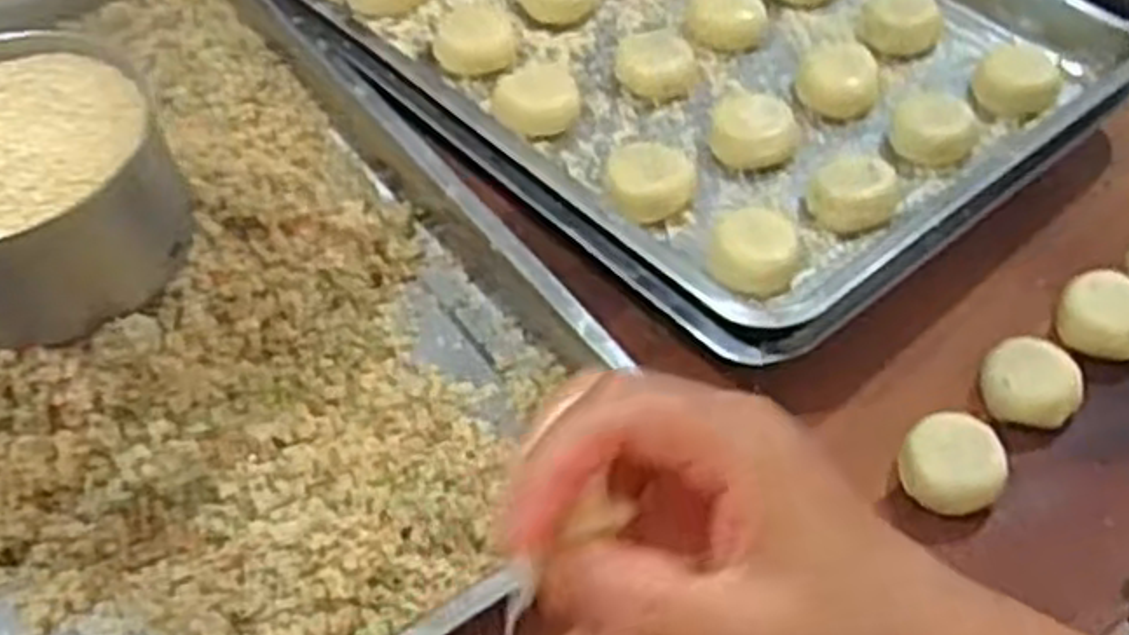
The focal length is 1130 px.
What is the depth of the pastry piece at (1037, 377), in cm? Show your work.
Edges: (978, 383), (1083, 383)
Actual span ≈ 5.9 cm
Span in pixels = 1083 - 978 = 105 px
Depth = focal length * actual span / span in pixels = 1130 * 5.9 / 105 = 63.5 cm
